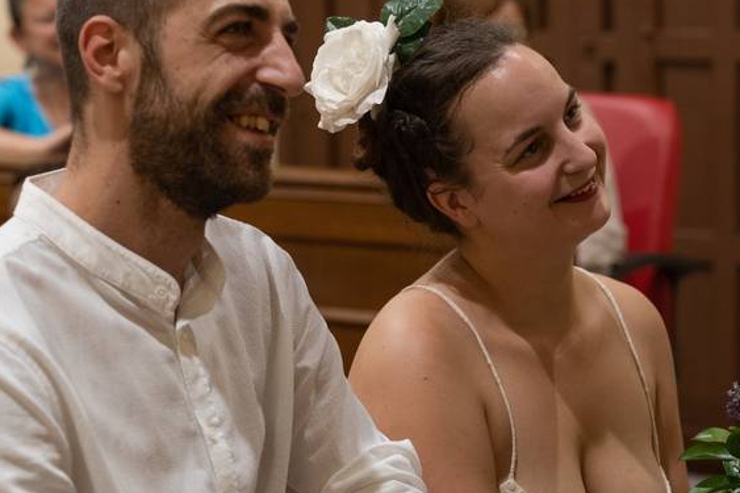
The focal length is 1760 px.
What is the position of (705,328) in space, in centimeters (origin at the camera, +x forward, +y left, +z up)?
(583, -111, -27)

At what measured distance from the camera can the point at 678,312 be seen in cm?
588

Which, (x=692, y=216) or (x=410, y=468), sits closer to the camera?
(x=410, y=468)

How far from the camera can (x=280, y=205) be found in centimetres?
428

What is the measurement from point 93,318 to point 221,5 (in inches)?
12.7

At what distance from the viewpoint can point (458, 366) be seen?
2.15 m

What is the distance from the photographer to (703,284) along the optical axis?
5.82 m

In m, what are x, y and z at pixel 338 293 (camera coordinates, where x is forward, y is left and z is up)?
(4.22, 0.08, -0.11)

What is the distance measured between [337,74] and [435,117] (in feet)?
0.46

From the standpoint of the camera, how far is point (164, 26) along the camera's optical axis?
1.66m

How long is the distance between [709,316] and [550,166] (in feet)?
12.6

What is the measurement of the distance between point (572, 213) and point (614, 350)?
27cm

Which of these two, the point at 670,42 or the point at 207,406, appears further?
the point at 670,42

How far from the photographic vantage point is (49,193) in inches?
68.2

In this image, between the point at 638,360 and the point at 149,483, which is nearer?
the point at 149,483

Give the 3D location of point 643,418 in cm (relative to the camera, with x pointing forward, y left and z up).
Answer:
(227, -35, -22)

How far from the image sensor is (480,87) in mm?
2106

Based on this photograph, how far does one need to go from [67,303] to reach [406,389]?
565mm

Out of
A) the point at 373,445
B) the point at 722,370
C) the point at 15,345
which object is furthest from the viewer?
the point at 722,370

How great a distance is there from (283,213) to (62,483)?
2743 millimetres

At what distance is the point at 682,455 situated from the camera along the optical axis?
79.4 inches

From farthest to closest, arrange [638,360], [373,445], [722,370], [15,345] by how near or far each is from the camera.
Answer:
[722,370]
[638,360]
[373,445]
[15,345]

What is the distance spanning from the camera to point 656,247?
15.1 feet
